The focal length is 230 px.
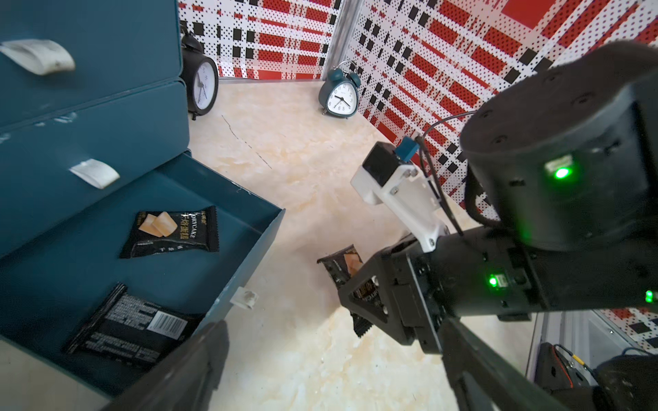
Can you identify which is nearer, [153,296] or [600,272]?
[600,272]

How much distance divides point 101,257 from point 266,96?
1.358 ft

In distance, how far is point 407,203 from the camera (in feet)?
0.614

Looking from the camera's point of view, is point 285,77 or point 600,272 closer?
point 600,272

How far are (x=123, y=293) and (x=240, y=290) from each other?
0.100m

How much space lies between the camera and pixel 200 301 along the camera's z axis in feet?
0.773

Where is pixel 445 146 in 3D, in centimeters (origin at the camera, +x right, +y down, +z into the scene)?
(28.4, -13.2, 58.1)

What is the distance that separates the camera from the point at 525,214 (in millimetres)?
100

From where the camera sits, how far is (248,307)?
221 mm

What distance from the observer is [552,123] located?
8.6 cm

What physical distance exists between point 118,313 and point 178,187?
15.0 centimetres

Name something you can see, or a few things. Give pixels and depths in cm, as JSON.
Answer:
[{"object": "open bottom drawer", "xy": [249, 256], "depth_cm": 21.4}]

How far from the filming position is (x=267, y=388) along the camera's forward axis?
0.217 m

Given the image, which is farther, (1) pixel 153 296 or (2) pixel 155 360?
(1) pixel 153 296

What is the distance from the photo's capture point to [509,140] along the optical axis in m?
0.095

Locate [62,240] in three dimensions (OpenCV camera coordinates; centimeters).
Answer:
(-26.0, 3.4, 22.2)

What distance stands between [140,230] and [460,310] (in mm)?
297

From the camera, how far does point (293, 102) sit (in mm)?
549
